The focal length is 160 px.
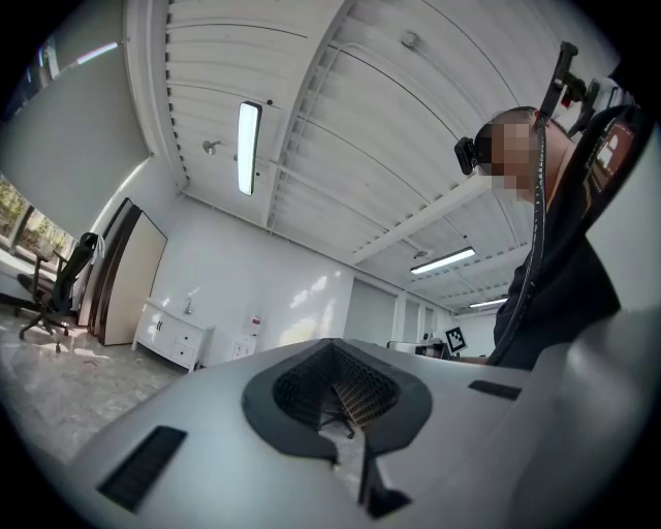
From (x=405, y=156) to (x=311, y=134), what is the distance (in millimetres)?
1016

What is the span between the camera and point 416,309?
4413 mm

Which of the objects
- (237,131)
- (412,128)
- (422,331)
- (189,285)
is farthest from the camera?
(422,331)

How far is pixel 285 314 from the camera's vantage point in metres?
2.668

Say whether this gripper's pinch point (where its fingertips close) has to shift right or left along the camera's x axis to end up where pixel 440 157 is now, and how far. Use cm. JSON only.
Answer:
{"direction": "right", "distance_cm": 111.6}

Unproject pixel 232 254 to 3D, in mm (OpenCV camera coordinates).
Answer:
(-1814, -165, 2563)

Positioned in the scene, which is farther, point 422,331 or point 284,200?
point 422,331

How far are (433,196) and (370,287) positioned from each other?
266.8cm

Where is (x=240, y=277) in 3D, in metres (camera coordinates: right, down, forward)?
(-1.624, 0.245, 2.510)

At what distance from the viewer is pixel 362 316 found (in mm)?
3487

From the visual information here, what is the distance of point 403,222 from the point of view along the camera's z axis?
2182 millimetres

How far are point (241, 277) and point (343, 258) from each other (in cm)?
208.9

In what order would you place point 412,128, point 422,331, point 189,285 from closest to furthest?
point 412,128 < point 189,285 < point 422,331

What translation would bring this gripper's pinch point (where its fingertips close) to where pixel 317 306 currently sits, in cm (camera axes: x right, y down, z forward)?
(-28.6, 79.1, 287.4)

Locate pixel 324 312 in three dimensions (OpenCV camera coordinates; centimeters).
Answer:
(-13.7, 97.9, 300.7)

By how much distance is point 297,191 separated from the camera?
2.138m

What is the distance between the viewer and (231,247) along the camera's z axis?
2590 mm

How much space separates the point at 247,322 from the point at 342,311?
1.867 m

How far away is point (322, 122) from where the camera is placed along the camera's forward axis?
1216 mm

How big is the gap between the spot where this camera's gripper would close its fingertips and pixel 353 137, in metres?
1.805

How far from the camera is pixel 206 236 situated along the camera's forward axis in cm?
241.5

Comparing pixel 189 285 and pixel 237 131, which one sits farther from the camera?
pixel 189 285

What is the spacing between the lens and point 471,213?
164.5cm

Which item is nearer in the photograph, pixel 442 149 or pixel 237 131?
pixel 442 149

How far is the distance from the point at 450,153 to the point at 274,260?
3088 millimetres

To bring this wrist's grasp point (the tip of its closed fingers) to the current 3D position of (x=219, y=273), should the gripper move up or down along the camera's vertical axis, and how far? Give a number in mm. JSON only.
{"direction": "down", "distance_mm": 115}

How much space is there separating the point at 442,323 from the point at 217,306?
648.9cm
